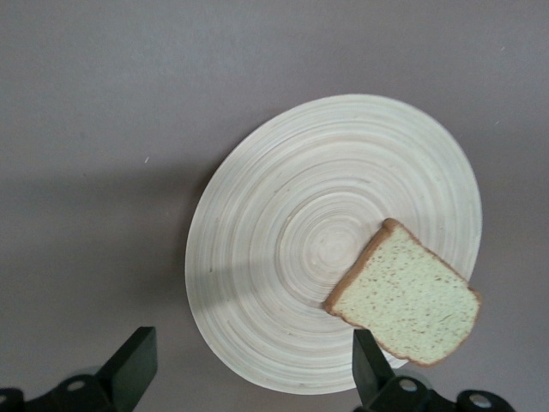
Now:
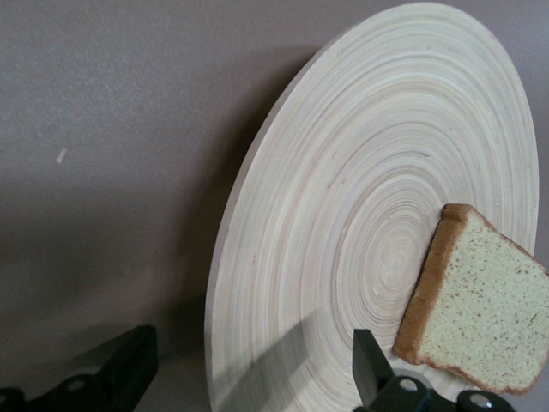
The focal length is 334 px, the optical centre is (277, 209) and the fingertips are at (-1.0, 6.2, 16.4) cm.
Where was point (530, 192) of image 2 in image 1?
[473, 223]
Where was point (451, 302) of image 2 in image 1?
[368, 284]
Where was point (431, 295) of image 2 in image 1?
[353, 275]
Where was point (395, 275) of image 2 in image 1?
[333, 256]
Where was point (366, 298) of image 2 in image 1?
[305, 264]
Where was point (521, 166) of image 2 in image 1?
[464, 201]
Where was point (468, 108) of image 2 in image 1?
[407, 154]
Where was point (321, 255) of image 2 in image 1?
[268, 229]
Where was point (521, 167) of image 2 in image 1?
[464, 202]
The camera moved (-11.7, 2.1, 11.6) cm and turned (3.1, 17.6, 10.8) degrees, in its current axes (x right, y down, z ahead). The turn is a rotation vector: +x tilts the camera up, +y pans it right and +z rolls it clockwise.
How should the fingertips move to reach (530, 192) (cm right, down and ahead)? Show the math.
Same point in image 1: (473, 223)
Lens distortion: small
Without the rotation = (473, 223) rotated by (-3.1, -17.6, -10.8) degrees = (354, 215)
Parallax in x = 354 - 530 = -176 px
Pixels from centre = 354 - 277 = 77 px
Depth = (focal length * move right - pixels from centre * move ahead) / parallax = (334 * (-11.7) - 77 * 11.6) / (-176) = (-3907.8 - 893.2) / (-176) = -4801 / (-176) = 27.3 cm
Right of the camera ≈ 21.0 cm
Down from the camera ≈ -1.4 cm
From the fingertips = (right, down, depth) - fingertips = (21.0, -1.4, 27.3) - (-1.0, 6.2, 16.4) = (22.0, -7.6, 10.9) cm
Would the fingertips close on that exact spot? no
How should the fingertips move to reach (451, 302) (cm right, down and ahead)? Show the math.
Same point in image 1: (368, 284)
Lens distortion: small
Without the rotation = (368, 284) rotated by (-3.1, -17.6, -10.8) degrees = (278, 291)
Parallax in x = 278 - 451 = -173 px
Pixels from centre = 278 - 277 = 1 px
Depth = (focal length * move right - pixels from centre * move ahead) / parallax = (334 * (-11.7) - 1 * 11.6) / (-173) = (-3907.8 - 11.6) / (-173) = -3919.4 / (-173) = 22.7 cm
Right of the camera ≈ 12.0 cm
Down from the camera ≈ 6.4 cm
From the fingertips = (right, down, depth) - fingertips = (12.0, 6.4, 22.7) - (-1.0, 6.2, 16.4) = (13.0, 0.2, 6.3) cm
Would the fingertips close on that exact spot? no
